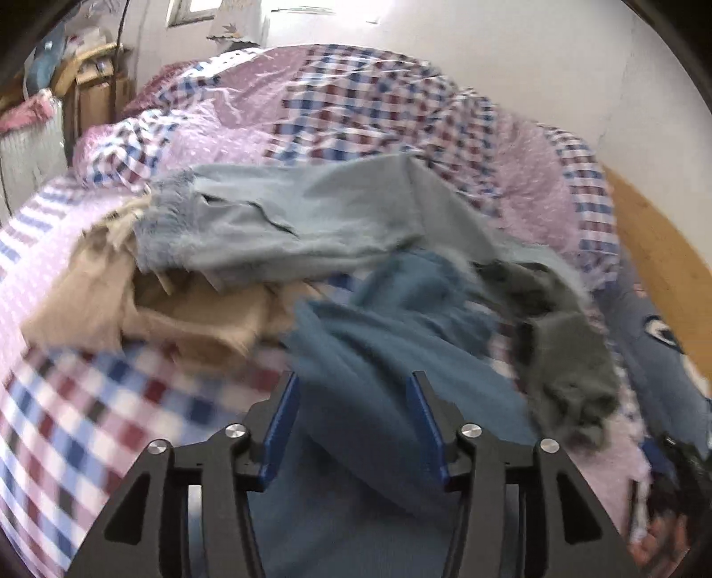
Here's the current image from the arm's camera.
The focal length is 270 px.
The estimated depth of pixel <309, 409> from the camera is 16.0 centimeters.
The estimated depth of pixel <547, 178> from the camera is 50.5 centimeters.
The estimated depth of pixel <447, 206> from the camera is 41.6 centimeters.
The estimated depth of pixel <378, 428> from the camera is 14.9 centimeters.
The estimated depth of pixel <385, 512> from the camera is 15.3 centimeters.
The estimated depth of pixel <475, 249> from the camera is 42.6 centimeters.
